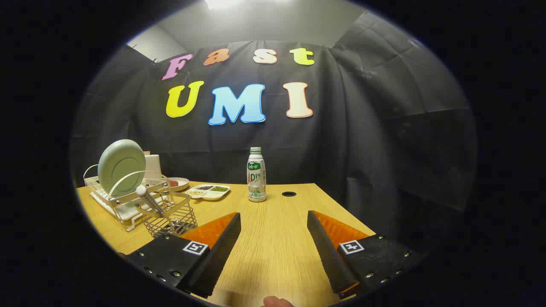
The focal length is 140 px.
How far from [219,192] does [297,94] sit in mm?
739

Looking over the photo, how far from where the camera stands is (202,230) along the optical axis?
94 millimetres

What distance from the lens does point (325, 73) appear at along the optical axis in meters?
0.762

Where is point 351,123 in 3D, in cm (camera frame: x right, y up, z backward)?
(43.0, 23.3, -70.2)

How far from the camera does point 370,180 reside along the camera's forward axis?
22.88 inches

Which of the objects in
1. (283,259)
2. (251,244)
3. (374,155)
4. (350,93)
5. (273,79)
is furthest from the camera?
(273,79)

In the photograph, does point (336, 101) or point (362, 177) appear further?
point (336, 101)

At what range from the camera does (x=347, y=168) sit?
0.722 metres

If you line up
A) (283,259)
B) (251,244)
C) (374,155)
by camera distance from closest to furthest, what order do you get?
1. (283,259)
2. (251,244)
3. (374,155)

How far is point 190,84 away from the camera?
705mm

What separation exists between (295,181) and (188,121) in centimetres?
77.1

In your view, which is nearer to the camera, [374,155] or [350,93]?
[374,155]

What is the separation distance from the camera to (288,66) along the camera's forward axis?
768 millimetres

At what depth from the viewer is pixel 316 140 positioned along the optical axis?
761 mm

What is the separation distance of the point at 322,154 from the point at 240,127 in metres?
0.500

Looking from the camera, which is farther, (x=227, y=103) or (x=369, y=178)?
(x=227, y=103)

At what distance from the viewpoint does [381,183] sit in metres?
0.522

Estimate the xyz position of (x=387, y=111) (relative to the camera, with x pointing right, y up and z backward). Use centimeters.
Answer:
(55.9, 27.7, -50.1)

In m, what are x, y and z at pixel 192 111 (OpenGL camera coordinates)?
(-0.533, 0.348, -0.718)

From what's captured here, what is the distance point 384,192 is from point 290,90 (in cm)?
83.7

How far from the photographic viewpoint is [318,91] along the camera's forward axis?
764 millimetres

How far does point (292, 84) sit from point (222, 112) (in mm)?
478

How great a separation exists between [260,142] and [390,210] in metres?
0.793
